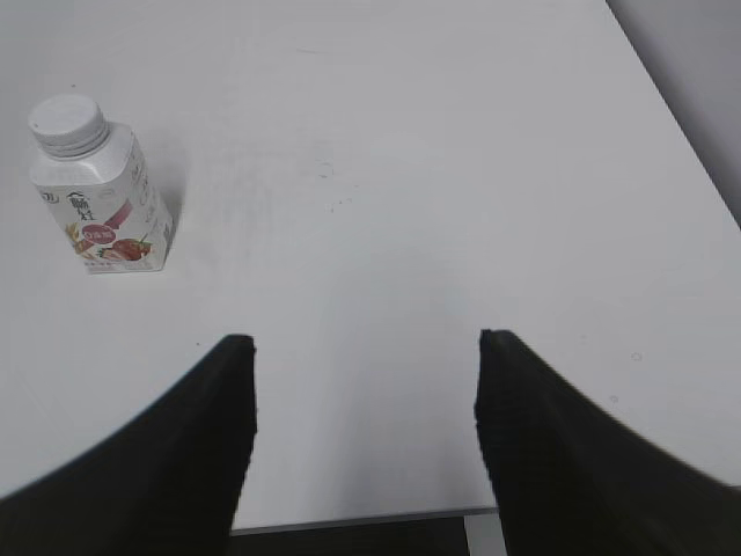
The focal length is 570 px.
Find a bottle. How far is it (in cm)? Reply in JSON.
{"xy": [102, 203], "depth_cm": 36.1}
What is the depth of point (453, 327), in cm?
40.1
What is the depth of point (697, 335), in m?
0.401
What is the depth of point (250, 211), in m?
0.464
